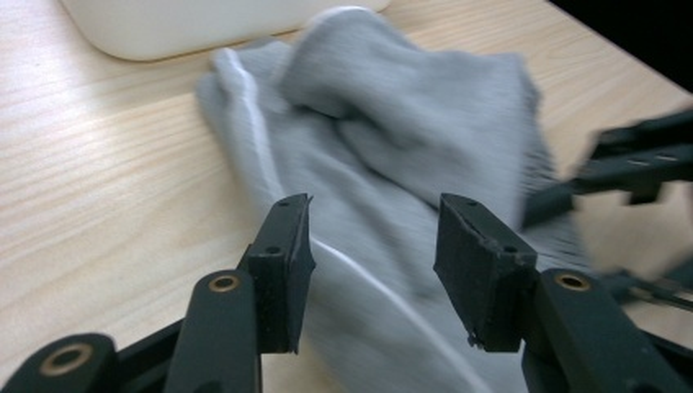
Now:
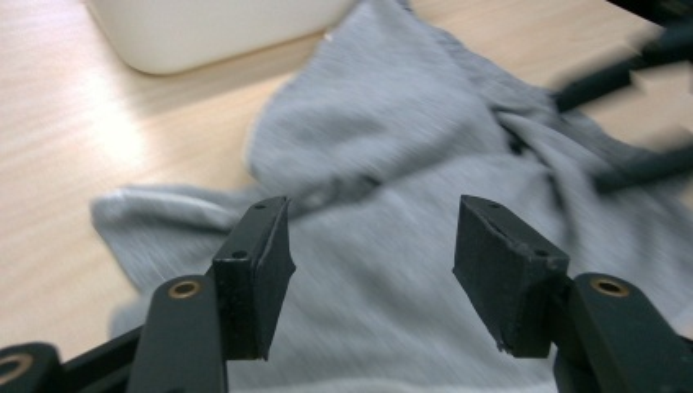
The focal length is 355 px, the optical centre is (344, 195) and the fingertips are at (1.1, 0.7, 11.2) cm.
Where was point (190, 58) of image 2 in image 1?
[168, 44]
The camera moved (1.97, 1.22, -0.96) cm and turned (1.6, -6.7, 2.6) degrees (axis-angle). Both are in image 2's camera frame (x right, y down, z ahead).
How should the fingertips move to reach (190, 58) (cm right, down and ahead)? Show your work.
In image 1: (168, 44)
Lens distortion: small
Without the rotation = (168, 44) rotated by (-1.6, 6.7, -2.6) degrees = (213, 69)
Shift in x = 213 − 190 = 23 px
Pixels from centre = 213 − 344 = -131 px
Depth = (focal length × move right − pixels from centre × move ahead) ÷ shift = (355 × 1.97 − (-131) × (-0.96)) ÷ 23 = (699.35 − 125.76) ÷ 23 = 573.59 ÷ 23 = 24.9 cm
Right of the camera = (x − centre x) × depth ÷ focal length = (190 − 344) × 24.9 ÷ 355 = -10.8 cm
Down from the camera = (y − centre y) × depth ÷ focal length = (58 − 195) × 24.9 ÷ 355 = -9.6 cm
Offset = (right, down, depth) − fingertips = (-10.8, -9.6, 24.9) − (1.1, 0.7, 11.2) = (-11.9, -10.3, 13.7) cm
Would the fingertips close on that exact spot? no
